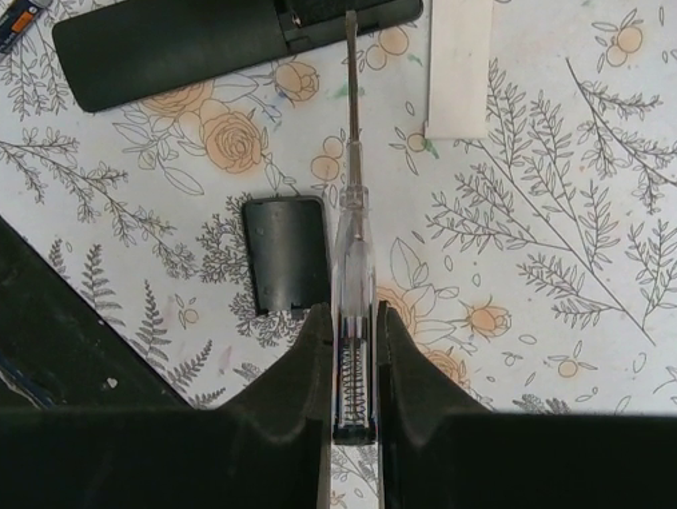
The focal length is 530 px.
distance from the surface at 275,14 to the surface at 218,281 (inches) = 5
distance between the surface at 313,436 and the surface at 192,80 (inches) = 7
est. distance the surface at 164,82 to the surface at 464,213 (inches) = 5
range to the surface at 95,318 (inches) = 11
